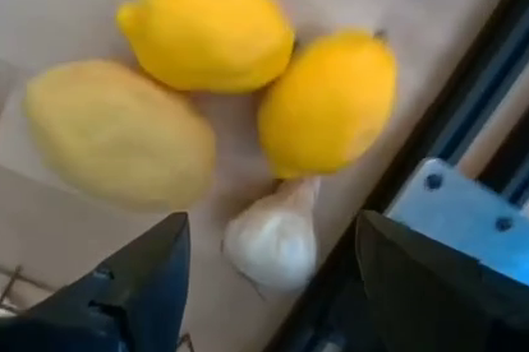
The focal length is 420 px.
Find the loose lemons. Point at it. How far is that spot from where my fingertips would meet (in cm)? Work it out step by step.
Where the fingertips would meet: at (273, 234), depth ≈ 10.9 cm
Loose lemons: at (205, 28), depth ≈ 14.8 cm
Forward = object depth − fingertip depth = 14.8 − 10.9 = 3.9 cm
Right of the fingertips ≈ -2.1 cm
Down from the fingertips ≈ -6.7 cm
Straight-line distance = √(forward² + right² + down²) = √(3.9² + (-2.1)² + (-6.7)²) = 8.0 cm
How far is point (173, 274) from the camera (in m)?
0.085
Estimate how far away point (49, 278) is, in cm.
21.6
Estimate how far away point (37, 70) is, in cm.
18.4
